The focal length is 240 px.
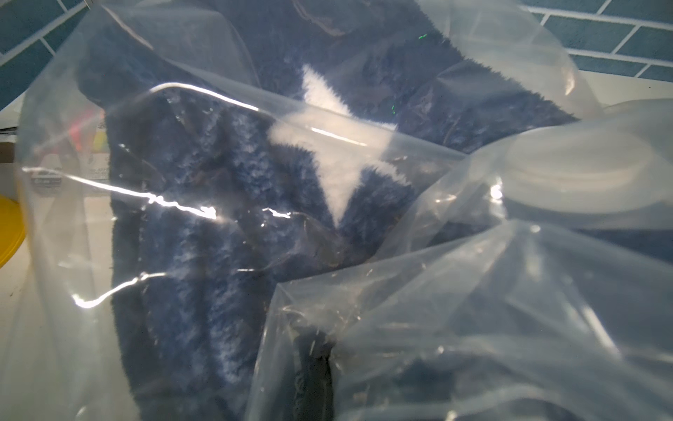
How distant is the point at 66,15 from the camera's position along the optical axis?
347mm

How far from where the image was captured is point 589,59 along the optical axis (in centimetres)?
35.5

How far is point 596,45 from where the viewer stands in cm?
34.3

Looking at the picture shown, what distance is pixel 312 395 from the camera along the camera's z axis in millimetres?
74

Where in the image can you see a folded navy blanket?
(204, 225)

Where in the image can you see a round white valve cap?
(582, 178)
